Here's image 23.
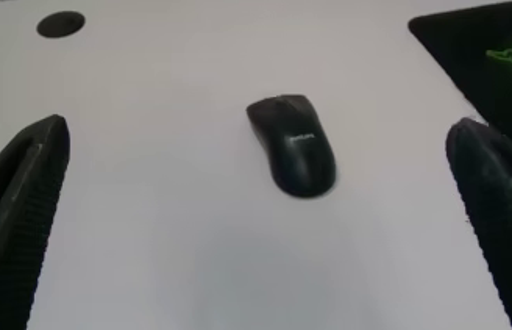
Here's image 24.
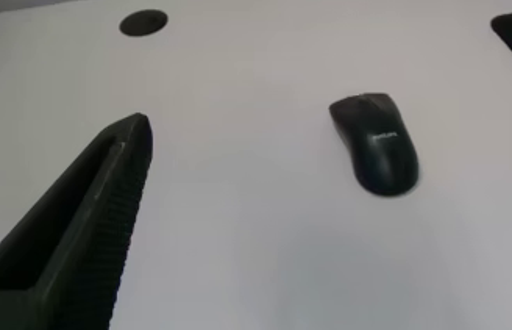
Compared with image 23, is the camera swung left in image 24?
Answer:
yes
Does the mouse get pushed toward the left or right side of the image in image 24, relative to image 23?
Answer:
right
